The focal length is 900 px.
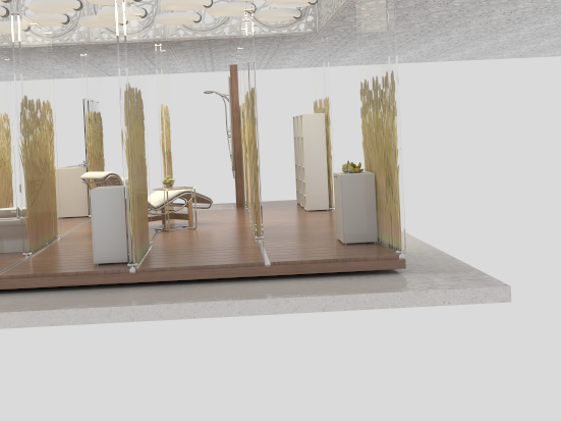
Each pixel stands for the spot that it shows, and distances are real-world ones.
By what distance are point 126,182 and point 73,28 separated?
22.3 feet

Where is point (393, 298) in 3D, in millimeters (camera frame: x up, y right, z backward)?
(-714, 926, -7523)

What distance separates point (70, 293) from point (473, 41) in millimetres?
11352

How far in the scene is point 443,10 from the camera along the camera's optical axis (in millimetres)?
12488

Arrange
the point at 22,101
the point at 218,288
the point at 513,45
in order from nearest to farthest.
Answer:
the point at 218,288
the point at 22,101
the point at 513,45

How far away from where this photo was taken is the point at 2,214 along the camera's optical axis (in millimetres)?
10737

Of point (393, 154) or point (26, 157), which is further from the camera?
point (26, 157)

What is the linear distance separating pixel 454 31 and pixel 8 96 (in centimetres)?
744

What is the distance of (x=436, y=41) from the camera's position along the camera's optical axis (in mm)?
16834

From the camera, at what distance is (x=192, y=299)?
759cm

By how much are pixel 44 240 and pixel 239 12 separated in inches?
195

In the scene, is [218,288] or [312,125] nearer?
[218,288]

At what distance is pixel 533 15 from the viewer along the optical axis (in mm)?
13612

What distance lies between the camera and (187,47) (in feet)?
51.4

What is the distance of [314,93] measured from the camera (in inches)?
593

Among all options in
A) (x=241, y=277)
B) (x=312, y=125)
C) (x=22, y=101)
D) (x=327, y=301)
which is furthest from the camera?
(x=312, y=125)

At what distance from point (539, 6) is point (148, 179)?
624cm

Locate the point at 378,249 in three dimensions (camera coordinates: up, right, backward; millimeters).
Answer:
(-377, 962, -8996)

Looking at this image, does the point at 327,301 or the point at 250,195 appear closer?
the point at 327,301

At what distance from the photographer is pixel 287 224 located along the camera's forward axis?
11834mm

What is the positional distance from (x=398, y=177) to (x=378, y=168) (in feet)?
2.44

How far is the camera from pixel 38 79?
10.3 m

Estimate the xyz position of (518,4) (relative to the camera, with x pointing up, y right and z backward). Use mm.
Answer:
(2799, 3241, -12250)
